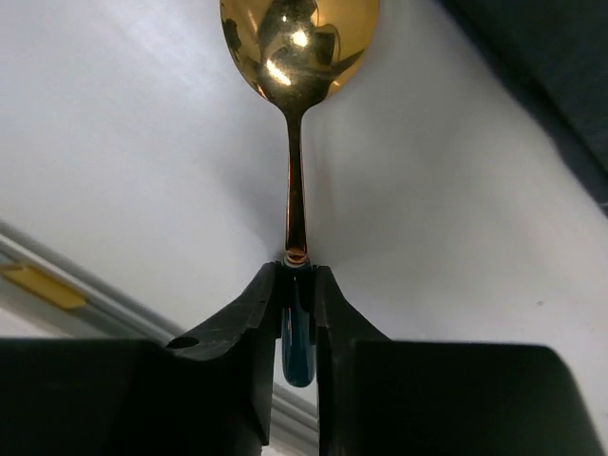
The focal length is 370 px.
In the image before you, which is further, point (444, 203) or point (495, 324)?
point (495, 324)

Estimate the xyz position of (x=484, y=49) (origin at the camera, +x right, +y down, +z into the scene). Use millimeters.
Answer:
(45, -47, 98)

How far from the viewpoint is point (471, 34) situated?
9.6 centimetres

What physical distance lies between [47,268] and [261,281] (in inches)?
4.59

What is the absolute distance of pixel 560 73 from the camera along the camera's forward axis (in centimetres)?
9.2

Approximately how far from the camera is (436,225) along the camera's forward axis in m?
0.135

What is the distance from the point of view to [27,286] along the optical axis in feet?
0.601

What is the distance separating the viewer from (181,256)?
6.19 inches

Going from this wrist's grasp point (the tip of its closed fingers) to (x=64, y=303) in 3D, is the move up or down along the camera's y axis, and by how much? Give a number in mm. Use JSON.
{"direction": "down", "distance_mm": 21}

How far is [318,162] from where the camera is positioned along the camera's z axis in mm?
125

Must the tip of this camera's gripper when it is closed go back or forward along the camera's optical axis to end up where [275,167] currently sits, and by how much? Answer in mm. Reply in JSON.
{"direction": "back", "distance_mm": 22}

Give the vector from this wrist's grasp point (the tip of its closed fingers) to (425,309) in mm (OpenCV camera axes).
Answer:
(55, 17, 12)

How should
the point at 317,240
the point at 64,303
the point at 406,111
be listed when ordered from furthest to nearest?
the point at 64,303 > the point at 317,240 > the point at 406,111

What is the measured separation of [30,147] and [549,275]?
0.199 metres

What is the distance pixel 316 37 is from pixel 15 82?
0.331ft

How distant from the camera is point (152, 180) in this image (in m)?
0.136

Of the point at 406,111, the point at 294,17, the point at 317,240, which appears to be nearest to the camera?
the point at 294,17

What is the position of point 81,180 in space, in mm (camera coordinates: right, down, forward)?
(-87, -17, 139)

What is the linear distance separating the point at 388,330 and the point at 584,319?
8.2 centimetres

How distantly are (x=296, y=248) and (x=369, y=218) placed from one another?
0.094 feet

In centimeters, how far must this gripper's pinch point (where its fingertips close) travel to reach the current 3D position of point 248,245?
2.3

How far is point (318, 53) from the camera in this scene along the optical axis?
9.2cm

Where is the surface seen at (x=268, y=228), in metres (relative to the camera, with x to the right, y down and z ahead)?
(-0.017, 0.001, 0.143)

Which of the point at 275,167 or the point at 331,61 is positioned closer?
the point at 331,61

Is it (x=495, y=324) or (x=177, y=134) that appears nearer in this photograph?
(x=177, y=134)

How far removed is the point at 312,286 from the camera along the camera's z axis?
133 millimetres

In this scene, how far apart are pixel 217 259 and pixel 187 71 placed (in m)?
0.075
